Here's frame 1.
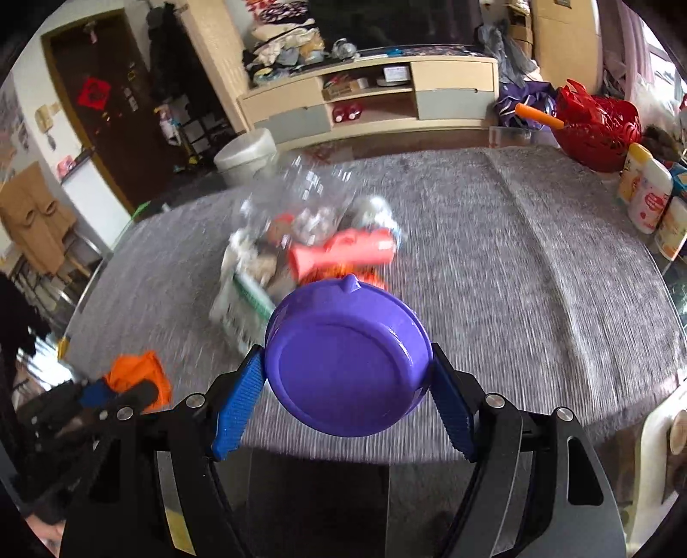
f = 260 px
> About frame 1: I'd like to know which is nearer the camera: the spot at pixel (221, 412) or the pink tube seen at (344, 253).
The spot at pixel (221, 412).
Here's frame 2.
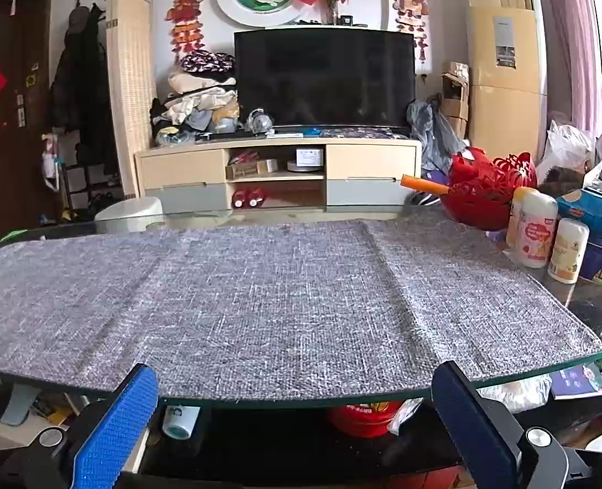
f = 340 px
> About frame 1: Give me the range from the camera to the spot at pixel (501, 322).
18.7 cm.
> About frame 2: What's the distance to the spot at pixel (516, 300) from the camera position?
33.9 cm.
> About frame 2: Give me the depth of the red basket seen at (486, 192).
51.3 cm.
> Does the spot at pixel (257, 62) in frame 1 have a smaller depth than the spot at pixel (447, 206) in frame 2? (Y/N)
N.
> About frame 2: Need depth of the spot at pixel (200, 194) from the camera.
172.0 cm.
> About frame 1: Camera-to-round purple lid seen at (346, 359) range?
9.6 cm.
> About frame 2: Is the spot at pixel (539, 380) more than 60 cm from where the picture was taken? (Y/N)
N.
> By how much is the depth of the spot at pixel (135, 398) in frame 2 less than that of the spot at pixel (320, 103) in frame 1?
115.7 cm.
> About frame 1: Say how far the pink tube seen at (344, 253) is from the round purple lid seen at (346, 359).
13.2 cm.
